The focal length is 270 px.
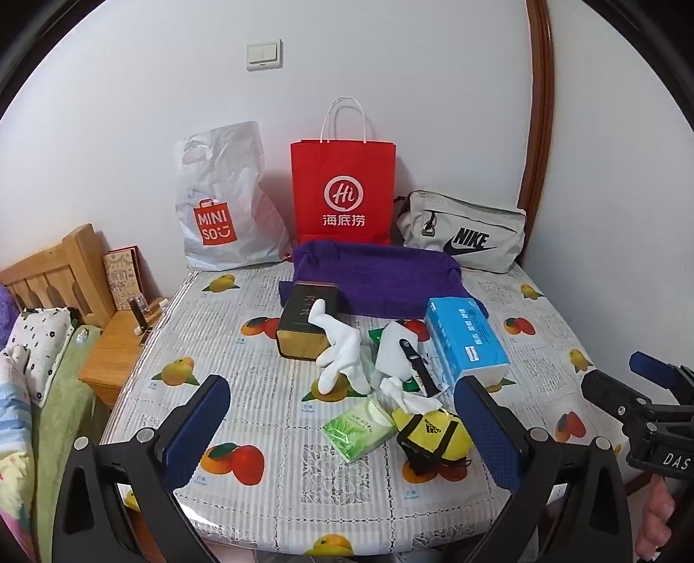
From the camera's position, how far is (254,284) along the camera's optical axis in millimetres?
544

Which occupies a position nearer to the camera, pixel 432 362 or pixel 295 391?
pixel 295 391

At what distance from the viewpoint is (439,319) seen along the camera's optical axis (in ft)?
1.313

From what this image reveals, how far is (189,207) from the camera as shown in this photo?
48.0 centimetres

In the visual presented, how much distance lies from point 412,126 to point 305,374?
646 mm

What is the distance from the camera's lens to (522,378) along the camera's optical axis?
1.162 feet

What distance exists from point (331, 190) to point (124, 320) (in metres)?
0.790

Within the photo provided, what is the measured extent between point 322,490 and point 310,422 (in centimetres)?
9.2

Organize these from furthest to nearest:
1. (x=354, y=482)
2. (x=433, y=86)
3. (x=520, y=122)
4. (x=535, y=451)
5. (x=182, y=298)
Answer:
(x=520, y=122) > (x=433, y=86) > (x=182, y=298) > (x=354, y=482) > (x=535, y=451)

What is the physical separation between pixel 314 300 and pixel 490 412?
0.349 meters

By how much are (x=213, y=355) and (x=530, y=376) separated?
1.744 feet

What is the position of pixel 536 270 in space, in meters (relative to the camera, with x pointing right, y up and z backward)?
(0.632, 0.048, -0.732)

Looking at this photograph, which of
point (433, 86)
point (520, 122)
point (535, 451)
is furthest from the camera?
point (520, 122)

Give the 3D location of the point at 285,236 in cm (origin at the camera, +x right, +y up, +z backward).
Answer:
(-14.6, 10.8, -62.4)

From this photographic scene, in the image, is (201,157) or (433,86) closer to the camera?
(201,157)

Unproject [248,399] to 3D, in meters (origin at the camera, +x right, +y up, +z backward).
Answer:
(-0.134, -0.159, -0.322)

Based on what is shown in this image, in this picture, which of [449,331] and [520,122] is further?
[520,122]

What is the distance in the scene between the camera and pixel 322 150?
1.712ft

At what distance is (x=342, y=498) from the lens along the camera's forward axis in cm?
22.1

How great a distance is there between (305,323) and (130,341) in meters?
0.641

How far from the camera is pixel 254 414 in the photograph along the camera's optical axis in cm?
30.3

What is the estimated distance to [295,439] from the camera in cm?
28.1

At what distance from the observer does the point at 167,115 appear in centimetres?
50.0
